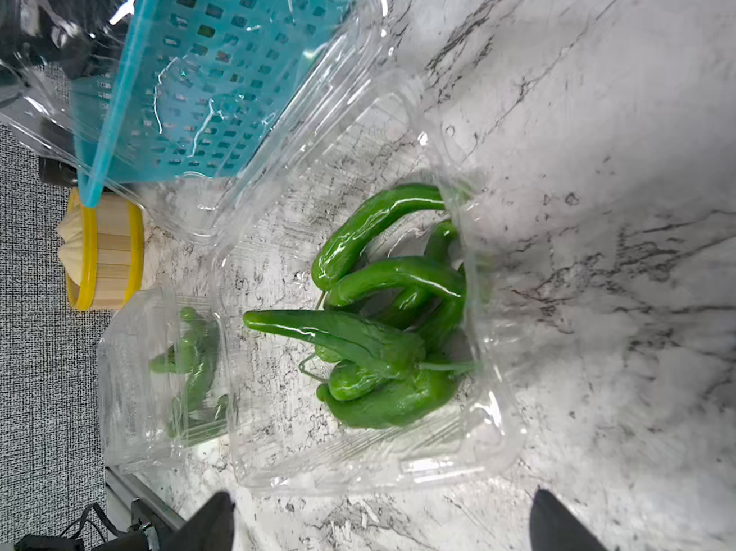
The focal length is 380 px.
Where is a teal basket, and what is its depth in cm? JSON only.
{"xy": [225, 43], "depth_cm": 20.4}
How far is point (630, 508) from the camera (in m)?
0.129
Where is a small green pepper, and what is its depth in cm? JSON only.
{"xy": [390, 205], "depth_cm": 18.4}
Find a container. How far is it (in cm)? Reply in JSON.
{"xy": [296, 453], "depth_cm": 26.8}
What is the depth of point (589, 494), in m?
0.138
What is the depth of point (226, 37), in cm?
20.1
